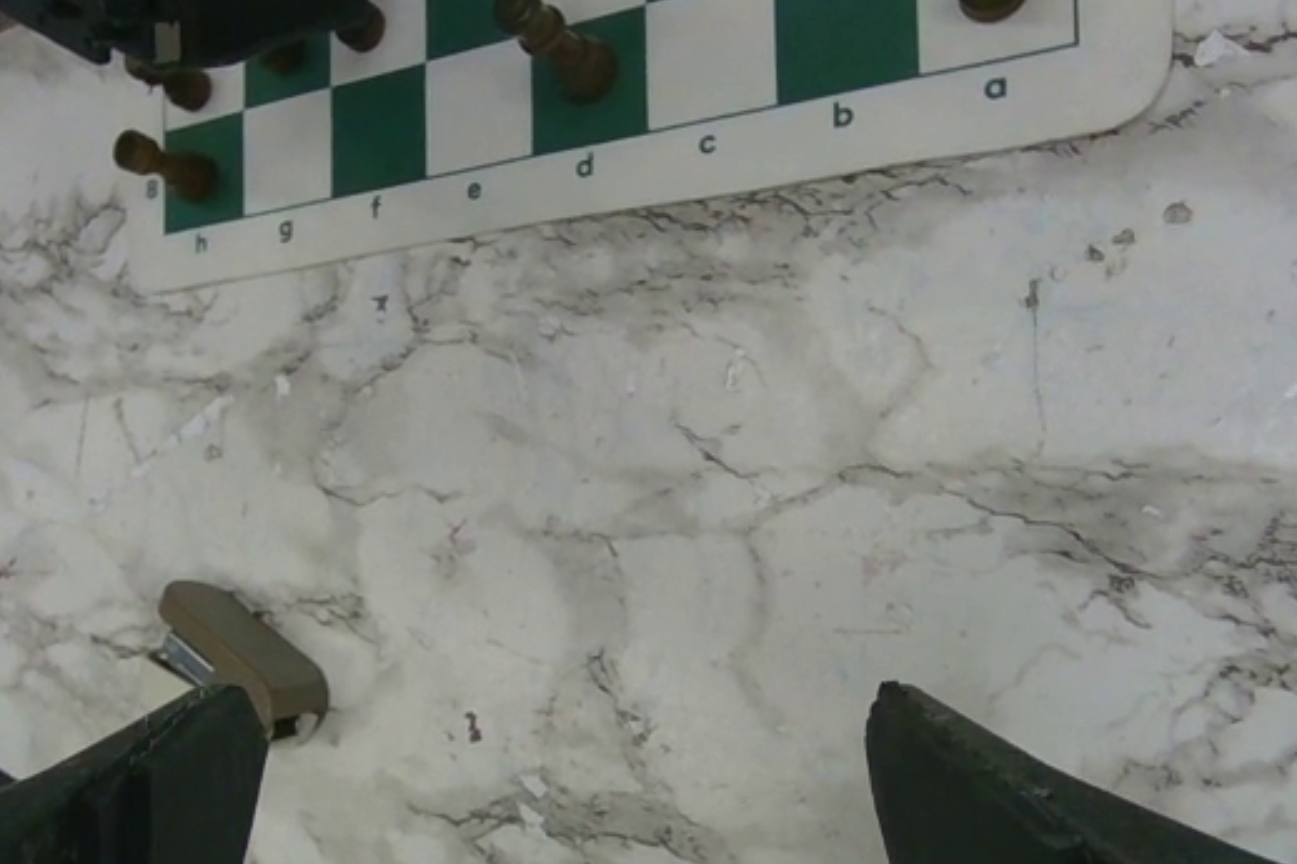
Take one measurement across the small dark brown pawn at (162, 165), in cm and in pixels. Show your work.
True size ≈ 3.5 cm
Edge pixels: (112, 148), (216, 185)
Size in pixels = √((216 − 112)² + (185 − 148)²) = 110 px
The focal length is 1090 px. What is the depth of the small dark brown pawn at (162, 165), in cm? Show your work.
Distance from the camera = focal length × true size / size in pixels = 1090 × 3.5 / 110 = 34.7 cm
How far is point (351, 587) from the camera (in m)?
0.352
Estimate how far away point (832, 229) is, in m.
0.284
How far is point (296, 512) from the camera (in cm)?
36.1
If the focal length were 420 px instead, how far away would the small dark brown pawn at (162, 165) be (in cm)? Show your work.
Distance from the camera = focal length × true size / size in pixels = 420 × 3.5 / 110 = 13.4 cm
